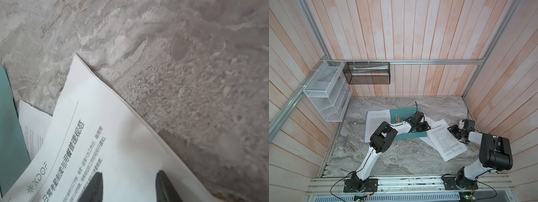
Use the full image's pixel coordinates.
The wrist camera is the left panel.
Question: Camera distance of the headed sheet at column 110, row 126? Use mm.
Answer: It's roughly 119 mm from the lens.

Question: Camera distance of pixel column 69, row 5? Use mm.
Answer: It's roughly 145 mm from the lens.

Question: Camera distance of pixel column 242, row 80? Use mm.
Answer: It's roughly 71 mm from the lens.

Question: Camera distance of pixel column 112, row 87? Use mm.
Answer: It's roughly 118 mm from the lens.

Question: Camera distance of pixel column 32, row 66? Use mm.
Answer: It's roughly 201 mm from the lens.

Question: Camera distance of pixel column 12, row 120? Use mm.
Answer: It's roughly 256 mm from the lens.

